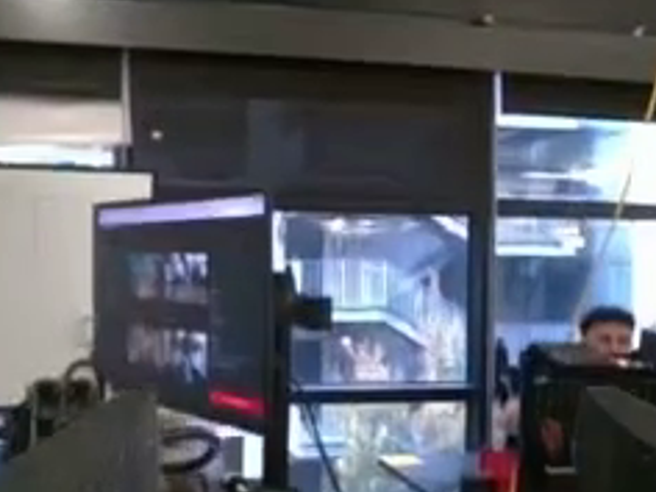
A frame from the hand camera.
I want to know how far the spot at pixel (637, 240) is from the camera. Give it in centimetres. Approx. 416.1 centimetres
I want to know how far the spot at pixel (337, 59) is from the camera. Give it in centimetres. Approx. 371.3 centimetres
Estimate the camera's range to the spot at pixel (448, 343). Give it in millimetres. Approx. 3920 millimetres
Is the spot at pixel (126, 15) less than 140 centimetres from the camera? Nope
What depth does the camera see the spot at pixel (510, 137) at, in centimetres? Approx. 398.5 centimetres
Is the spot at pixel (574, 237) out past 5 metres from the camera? Nope
